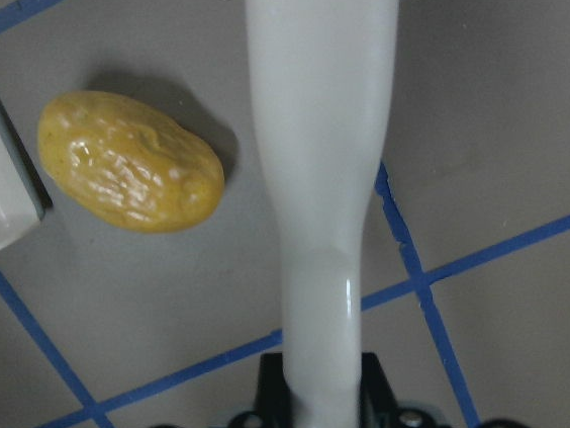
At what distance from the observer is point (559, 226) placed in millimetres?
289

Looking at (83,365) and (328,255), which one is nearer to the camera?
(328,255)

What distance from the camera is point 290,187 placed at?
125 millimetres

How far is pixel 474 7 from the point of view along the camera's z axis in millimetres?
243

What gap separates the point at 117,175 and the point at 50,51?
8.5 centimetres

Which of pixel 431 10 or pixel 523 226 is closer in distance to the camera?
pixel 431 10

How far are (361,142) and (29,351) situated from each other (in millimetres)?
283

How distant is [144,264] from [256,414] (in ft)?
0.625

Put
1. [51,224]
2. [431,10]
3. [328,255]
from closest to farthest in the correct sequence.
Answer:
[328,255] → [431,10] → [51,224]

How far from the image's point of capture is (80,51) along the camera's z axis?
0.802ft

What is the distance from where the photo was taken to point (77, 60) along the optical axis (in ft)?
0.807

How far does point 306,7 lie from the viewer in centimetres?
11.0

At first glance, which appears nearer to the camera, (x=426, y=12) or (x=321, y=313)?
(x=321, y=313)

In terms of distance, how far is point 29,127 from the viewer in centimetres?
25.8

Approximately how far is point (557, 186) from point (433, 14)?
0.128 m

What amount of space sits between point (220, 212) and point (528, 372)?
0.242 m

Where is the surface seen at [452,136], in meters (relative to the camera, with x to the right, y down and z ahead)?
(0.096, -0.045, 0.267)

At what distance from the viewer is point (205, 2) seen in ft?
0.781

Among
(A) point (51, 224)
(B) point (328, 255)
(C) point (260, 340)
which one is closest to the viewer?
(B) point (328, 255)

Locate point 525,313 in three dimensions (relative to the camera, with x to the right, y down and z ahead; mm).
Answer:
(159, 66, 309)

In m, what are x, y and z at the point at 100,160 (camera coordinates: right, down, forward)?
(-0.085, -0.025, 0.216)

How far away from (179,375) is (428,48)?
0.256 metres

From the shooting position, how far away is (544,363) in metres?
0.325
